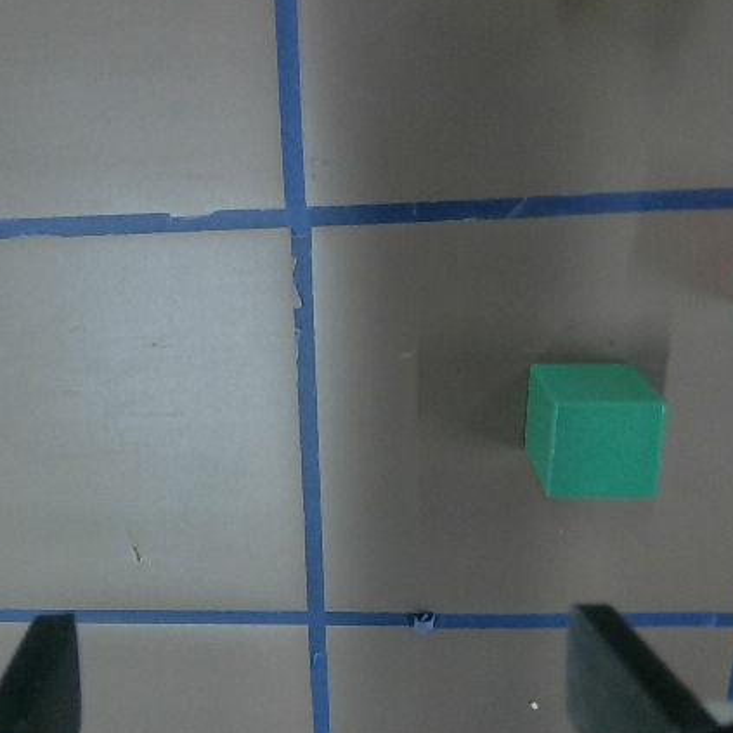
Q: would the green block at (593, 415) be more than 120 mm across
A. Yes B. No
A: B
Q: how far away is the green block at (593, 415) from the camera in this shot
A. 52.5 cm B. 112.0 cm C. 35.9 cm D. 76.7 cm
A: C
